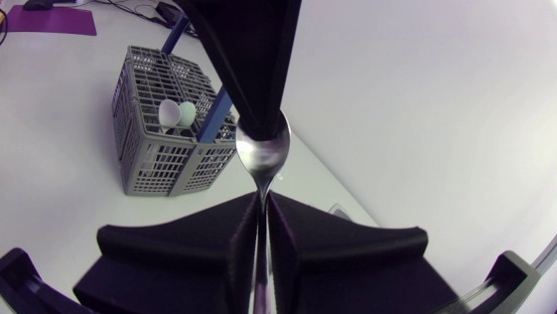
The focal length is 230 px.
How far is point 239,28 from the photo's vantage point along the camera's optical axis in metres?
0.080

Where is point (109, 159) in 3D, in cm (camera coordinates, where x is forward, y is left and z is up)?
(26.3, 24.5, -0.9)

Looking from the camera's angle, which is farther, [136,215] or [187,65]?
[187,65]

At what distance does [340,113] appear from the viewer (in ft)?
2.339

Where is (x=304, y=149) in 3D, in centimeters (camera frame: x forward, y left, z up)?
(74.2, -8.5, 2.4)

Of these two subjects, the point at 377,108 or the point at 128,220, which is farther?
the point at 377,108

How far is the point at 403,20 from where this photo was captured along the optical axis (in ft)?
1.771

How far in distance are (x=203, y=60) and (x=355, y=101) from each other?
1.879ft

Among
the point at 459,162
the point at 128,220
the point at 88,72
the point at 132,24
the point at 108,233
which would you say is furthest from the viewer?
the point at 132,24

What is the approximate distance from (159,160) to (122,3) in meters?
1.046

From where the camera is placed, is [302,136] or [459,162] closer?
[459,162]

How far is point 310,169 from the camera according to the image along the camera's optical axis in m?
0.661

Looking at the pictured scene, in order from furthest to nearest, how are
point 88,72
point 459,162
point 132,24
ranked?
point 132,24 → point 459,162 → point 88,72

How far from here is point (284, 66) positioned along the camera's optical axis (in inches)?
3.32

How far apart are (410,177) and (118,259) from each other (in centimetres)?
75.0

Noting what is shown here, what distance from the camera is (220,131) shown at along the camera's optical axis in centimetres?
28.1

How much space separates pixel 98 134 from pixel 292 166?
464 mm

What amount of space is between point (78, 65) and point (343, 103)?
2.470ft

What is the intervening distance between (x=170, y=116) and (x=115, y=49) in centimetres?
46.5

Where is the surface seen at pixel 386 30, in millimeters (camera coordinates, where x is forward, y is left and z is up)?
(577, -353, 392)

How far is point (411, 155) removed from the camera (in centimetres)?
62.0

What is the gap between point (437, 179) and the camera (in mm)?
586

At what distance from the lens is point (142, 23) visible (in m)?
0.668
